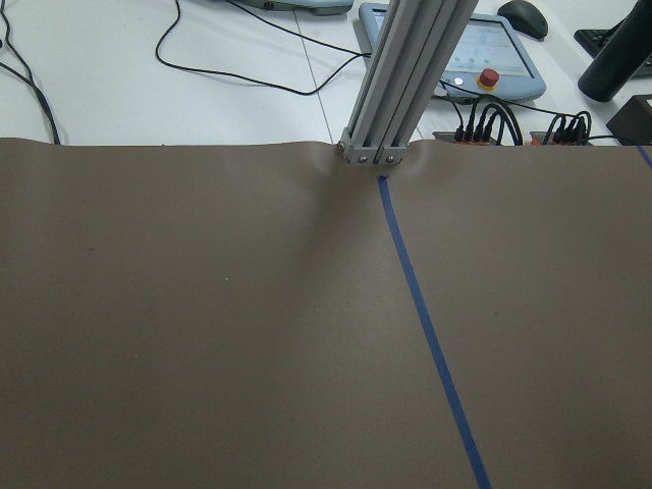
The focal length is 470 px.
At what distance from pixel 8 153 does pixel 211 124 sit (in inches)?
10.54

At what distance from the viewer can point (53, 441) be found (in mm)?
315

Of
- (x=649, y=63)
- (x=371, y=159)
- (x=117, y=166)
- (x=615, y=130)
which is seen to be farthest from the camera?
(x=649, y=63)

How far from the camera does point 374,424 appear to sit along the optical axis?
36.7cm

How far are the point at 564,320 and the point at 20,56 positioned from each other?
745 mm

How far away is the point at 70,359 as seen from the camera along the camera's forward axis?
34.5 cm

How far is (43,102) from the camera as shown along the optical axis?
0.596 m

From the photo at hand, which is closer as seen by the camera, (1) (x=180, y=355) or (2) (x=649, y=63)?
(1) (x=180, y=355)

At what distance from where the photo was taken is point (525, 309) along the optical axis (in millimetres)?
456

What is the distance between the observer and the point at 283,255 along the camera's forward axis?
1.412 ft

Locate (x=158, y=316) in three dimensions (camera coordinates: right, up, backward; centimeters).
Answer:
(-13.3, -5.6, -37.6)

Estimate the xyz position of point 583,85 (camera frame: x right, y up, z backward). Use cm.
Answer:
(48.0, 30.1, -87.9)

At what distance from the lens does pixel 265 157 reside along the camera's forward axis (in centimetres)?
48.6

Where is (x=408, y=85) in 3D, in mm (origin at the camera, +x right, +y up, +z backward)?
(75, 147, -430)

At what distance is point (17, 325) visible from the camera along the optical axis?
34.9 centimetres

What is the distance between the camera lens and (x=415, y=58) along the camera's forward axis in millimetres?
407

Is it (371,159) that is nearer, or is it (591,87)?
(371,159)

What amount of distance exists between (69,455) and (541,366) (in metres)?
0.383

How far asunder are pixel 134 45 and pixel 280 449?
61.8 cm

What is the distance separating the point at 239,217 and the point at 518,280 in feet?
0.921

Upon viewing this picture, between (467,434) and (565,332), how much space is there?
0.154 m

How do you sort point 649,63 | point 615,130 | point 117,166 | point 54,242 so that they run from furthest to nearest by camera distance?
1. point 649,63
2. point 615,130
3. point 117,166
4. point 54,242

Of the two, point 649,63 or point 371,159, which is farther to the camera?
point 649,63
